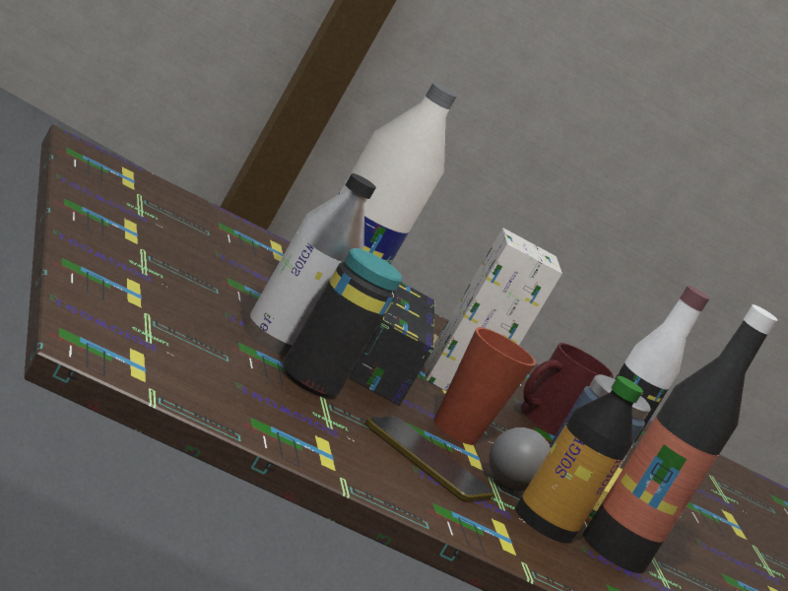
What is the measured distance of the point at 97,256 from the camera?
7.856ft

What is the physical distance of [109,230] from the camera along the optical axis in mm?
2500

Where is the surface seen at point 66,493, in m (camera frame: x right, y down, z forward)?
(-0.543, 0.329, 3.797)

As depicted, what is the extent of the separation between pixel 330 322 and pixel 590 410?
0.916 feet

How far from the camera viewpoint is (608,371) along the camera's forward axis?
272.6 centimetres

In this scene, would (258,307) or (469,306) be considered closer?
(258,307)

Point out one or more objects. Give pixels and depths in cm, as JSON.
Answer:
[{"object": "box", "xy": [398, 346], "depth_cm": 246.1}, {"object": "jar", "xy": [342, 323], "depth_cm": 233.4}]

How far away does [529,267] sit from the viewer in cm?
258.4

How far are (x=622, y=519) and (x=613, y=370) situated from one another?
3.572 metres

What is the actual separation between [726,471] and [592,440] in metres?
0.700

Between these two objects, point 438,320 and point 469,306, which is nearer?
point 469,306

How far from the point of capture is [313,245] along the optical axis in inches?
94.02

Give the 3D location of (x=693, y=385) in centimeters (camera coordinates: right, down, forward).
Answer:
(30.7, 9.2, 234.7)

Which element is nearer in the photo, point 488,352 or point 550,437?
point 488,352

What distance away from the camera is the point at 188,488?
4101mm

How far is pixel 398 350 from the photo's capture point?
2.463 m

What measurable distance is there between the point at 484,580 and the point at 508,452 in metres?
0.228

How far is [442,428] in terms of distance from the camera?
2480 mm
